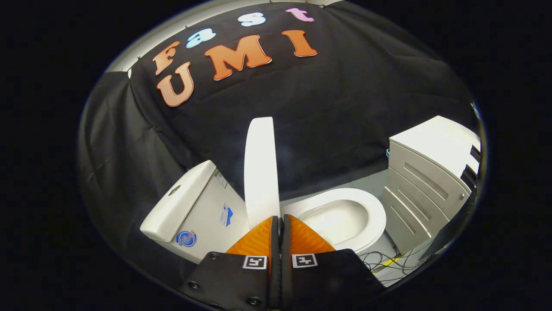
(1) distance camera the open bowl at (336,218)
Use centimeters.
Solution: Somewhere near 49.5 centimeters.
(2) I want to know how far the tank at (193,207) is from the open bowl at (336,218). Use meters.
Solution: It comes to 0.504 meters.
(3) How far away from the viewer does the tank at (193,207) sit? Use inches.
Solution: Roughly 9.8 inches.
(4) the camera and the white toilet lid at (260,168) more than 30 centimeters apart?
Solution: nope
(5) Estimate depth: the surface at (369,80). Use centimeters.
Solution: It's about 73.3 centimeters away.
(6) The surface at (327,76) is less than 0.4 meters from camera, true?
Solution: nope
